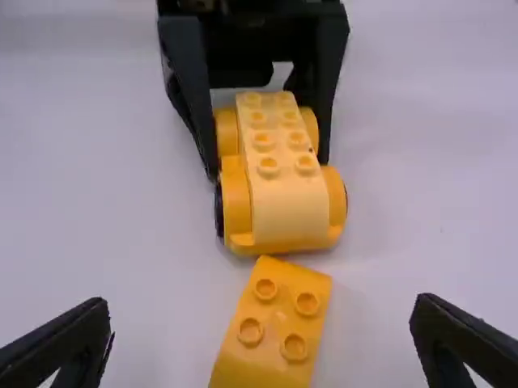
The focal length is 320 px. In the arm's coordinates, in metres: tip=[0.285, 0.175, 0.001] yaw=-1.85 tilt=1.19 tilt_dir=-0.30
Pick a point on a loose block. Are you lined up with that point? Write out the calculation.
Loose block: at (272, 324)
Spot straight below the gripper: (260, 342)
Error right in the image: about 0.004 m
Error up in the image: about 0.006 m
Image right, in the arm's axes = (cos(yaw), sin(yaw)) = (cos(-1.85), sin(-1.85)) = (-0.276, -0.961)
Image up, in the arm's axes = (-sin(yaw), cos(yaw)) = (0.961, -0.276)
Move = error right * image right + error up * image up = 0.004 * (-0.276, -0.961) + 0.006 * (0.961, -0.276) = (0.005, -0.005) m
Target = tip + move = (0.285, 0.175) + (0.005, -0.005) = (0.290, 0.170) m
Length of the move = sqrt(0.005^2 + (-0.005)^2) = 0.007 m
Lined up (within 0.02 m)? 0.007 < 0.02, so yes
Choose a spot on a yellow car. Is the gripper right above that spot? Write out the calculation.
Yellow car: at (288, 225)
Spot straight below the gripper: (260, 342)
Error right in the image: about 0.012 m
Error up in the image: about 0.045 m
Image right, in the arm's axes = (cos(yaw), sin(yaw)) = (cos(-1.85), sin(-1.85)) = (-0.276, -0.961)
Image up, in the arm's axes = (-sin(yaw), cos(yaw)) = (0.961, -0.276)
Move = error right * image right + error up * image up = 0.012 * (-0.276, -0.961) + 0.045 * (0.961, -0.276) = (0.040, -0.024) m
Target = tip + move = (0.285, 0.175) + (0.040, -0.024) = (0.325, 0.151) m
Length of the move = sqrt(0.040^2 + (-0.024)^2) = 0.047 m
Lined up (within 0.02 m)? 0.047 >= 0.02, so no
